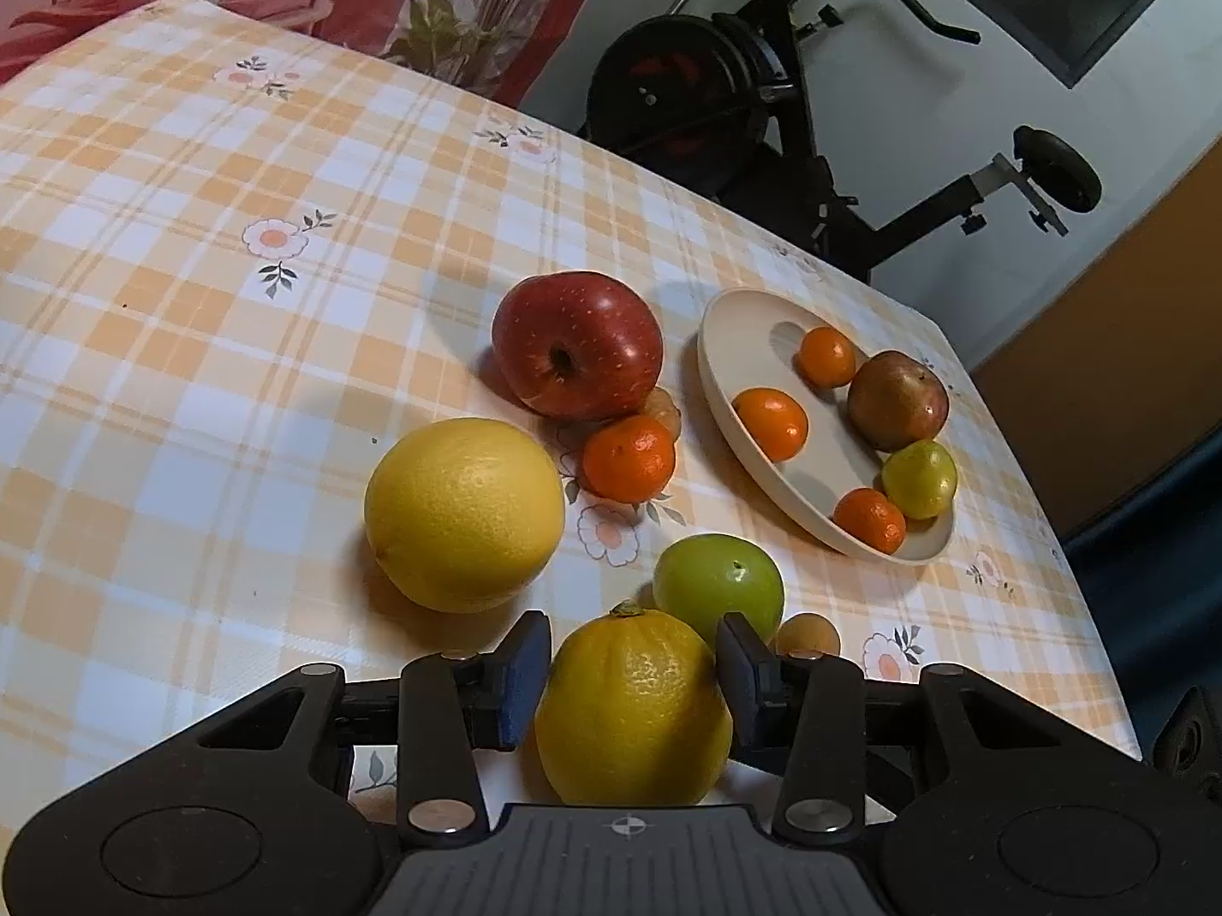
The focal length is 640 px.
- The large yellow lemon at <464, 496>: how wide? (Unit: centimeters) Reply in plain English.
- Roughly 5.6 centimetres.
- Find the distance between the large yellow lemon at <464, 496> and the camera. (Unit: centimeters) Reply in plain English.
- About 16.0 centimetres.
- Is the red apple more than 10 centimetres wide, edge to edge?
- No.
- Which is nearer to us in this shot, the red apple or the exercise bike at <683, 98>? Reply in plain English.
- The red apple is closer to the camera.
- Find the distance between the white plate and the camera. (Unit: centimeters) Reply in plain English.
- It's 37.9 centimetres away.
